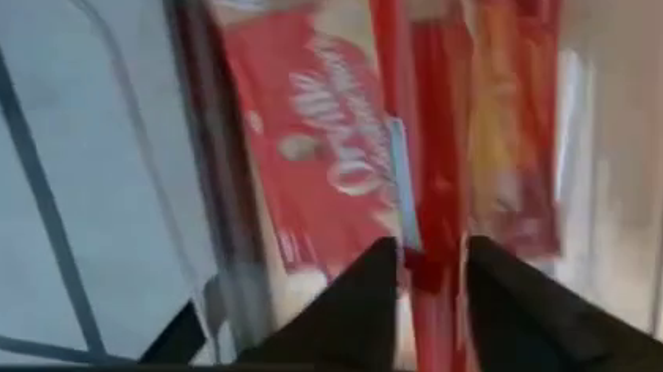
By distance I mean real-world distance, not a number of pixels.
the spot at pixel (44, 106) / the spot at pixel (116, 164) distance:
4.9 cm
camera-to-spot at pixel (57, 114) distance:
29.9 cm
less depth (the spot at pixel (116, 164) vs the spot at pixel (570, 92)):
the spot at pixel (570, 92)
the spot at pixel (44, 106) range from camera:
29.9 cm
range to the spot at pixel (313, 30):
18.7 cm
